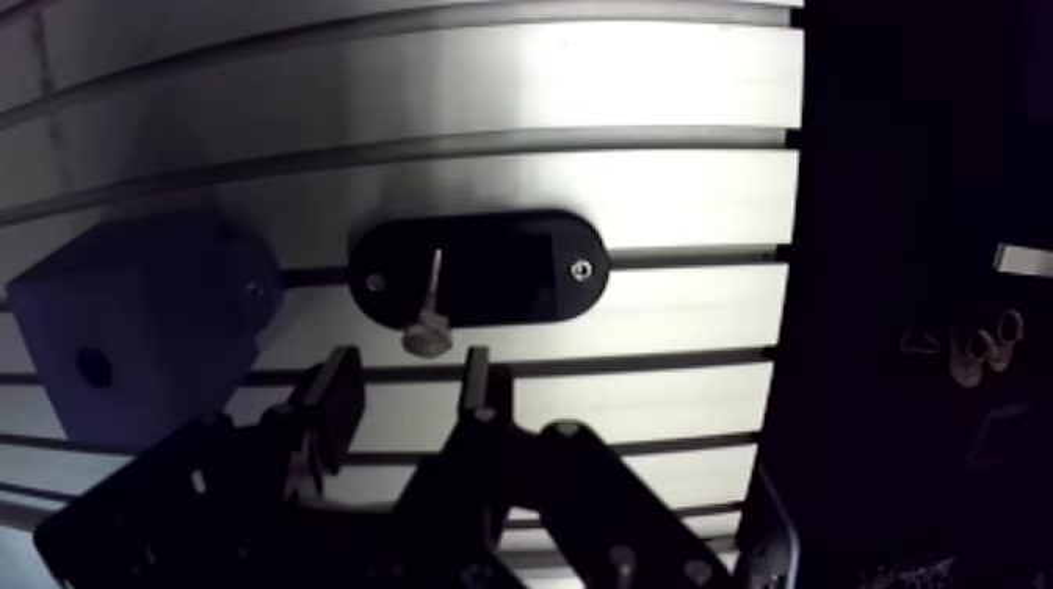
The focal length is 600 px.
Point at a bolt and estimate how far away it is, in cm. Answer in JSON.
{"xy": [578, 268], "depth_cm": 23.0}
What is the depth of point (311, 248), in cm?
23.8
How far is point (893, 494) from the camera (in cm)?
163.8
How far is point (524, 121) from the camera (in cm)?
21.6
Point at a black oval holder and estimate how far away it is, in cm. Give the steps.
Pixel: (524, 270)
Edge pixels: (348, 278), (609, 262)
Size in pixels = √((609 − 348)² + (278 − 262)²) = 261 px
True size ≈ 10.3 cm
Depth = focal length × true size ÷ size in pixels = 600 × 10.3 ÷ 261 = 23.7 cm
